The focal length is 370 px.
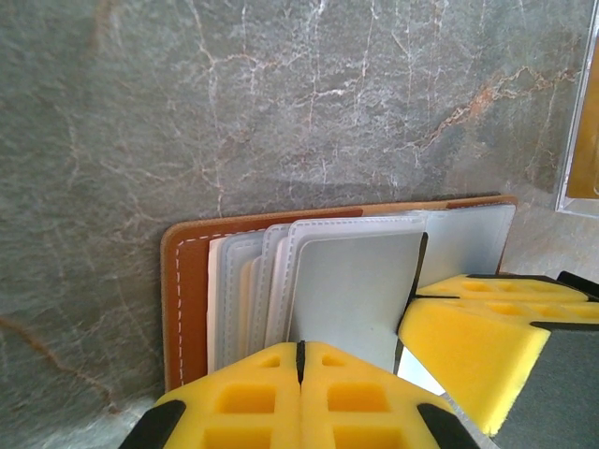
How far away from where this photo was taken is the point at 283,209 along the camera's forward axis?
9.4 centimetres

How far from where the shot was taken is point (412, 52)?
10.5cm

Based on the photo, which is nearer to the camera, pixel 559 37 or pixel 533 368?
pixel 533 368

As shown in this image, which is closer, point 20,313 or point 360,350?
point 20,313

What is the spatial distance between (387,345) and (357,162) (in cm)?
6.4

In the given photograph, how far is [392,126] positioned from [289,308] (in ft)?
0.200

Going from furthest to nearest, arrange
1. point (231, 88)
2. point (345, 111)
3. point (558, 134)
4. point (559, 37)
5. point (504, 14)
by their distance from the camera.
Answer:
point (558, 134), point (559, 37), point (504, 14), point (345, 111), point (231, 88)

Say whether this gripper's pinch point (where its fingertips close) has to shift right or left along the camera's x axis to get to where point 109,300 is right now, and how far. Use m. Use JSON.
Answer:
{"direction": "left", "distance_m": 0.039}

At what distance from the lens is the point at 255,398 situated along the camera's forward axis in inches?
2.79

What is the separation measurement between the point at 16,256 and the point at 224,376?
4.3cm

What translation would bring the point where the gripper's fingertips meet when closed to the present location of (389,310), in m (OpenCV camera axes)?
(0.030, -0.007, 0.026)

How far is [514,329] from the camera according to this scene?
0.327 feet

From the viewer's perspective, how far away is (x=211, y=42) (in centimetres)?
7.1

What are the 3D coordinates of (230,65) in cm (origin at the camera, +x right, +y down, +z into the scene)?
(-1.3, -3.3, 7.5)

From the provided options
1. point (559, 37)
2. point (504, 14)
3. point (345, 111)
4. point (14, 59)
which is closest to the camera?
point (14, 59)

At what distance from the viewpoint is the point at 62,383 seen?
74 millimetres

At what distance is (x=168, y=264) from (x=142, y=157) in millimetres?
22

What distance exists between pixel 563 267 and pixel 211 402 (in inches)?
11.35

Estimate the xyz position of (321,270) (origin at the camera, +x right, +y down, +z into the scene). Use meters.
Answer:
(0.007, 0.012, 0.095)

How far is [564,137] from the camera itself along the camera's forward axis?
7.49 inches

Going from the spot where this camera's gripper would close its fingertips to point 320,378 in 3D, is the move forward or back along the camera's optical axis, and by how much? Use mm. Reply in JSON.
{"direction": "back", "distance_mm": 23}

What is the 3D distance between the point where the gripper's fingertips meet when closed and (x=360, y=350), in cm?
3.0

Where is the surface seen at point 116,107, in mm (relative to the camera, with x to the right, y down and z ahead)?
(-32, -21, 65)

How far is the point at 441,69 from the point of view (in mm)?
114

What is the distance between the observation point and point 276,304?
91mm

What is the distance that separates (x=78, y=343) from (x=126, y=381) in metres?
0.016
